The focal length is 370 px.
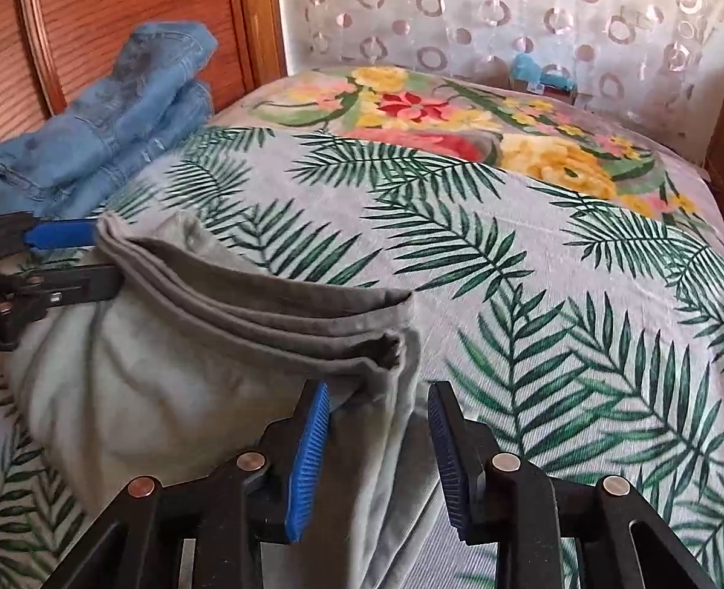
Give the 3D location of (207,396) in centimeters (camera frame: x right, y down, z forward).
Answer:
(-6.9, 4.5, 15.9)

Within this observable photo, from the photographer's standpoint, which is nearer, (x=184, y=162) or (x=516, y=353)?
(x=516, y=353)

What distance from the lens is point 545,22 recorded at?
4.226 ft

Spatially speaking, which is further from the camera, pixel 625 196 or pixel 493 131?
pixel 493 131

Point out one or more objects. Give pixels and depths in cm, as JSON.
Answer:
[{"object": "palm-leaf printed spread", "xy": [562, 309], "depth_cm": 19.1}]

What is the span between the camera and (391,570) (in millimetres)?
112

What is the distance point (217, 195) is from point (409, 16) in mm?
1854

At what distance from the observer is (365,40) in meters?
1.729

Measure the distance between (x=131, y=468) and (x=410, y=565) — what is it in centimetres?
12.4

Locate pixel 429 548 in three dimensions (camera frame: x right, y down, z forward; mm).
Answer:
(25, 95, 120)

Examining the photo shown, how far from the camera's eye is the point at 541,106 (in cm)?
100.4

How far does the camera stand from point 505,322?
187 millimetres

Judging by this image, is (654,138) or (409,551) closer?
(409,551)

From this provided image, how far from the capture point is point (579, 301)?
0.638 feet

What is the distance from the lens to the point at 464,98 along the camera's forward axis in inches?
40.00

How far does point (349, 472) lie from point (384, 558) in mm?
37

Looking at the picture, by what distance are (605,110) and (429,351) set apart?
1905 millimetres

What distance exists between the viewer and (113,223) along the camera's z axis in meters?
0.208
